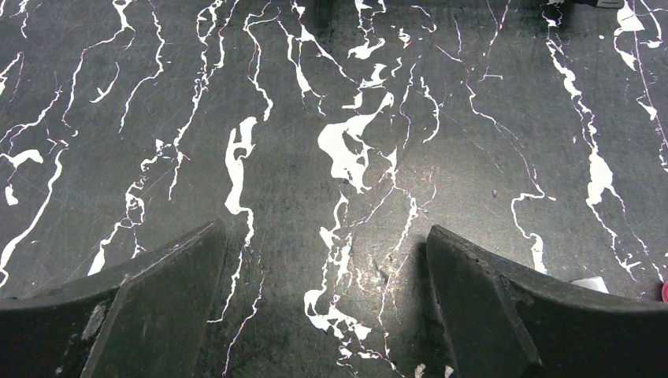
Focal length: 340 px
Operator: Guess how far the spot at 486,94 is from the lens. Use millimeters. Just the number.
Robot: 182
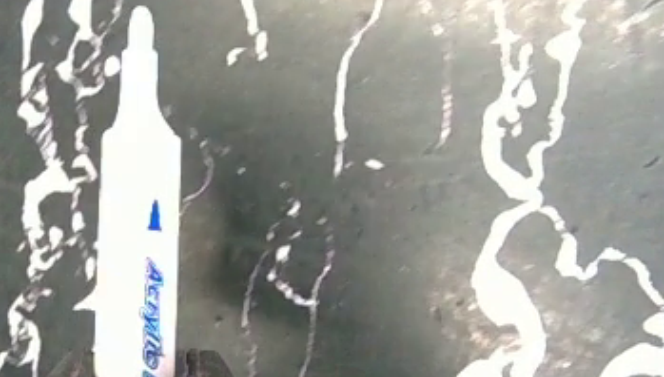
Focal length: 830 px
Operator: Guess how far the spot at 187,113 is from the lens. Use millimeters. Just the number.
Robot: 237
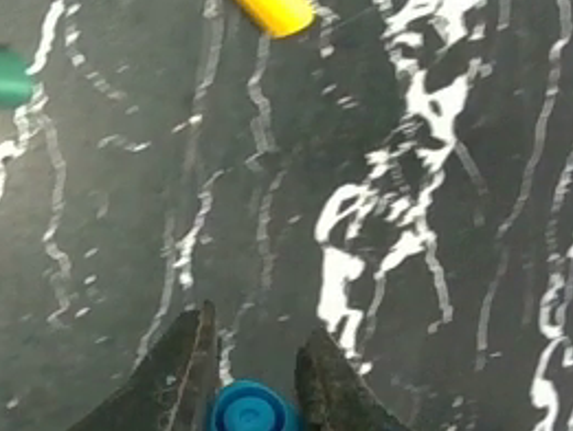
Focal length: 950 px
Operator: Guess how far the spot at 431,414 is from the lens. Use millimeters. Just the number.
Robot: 376
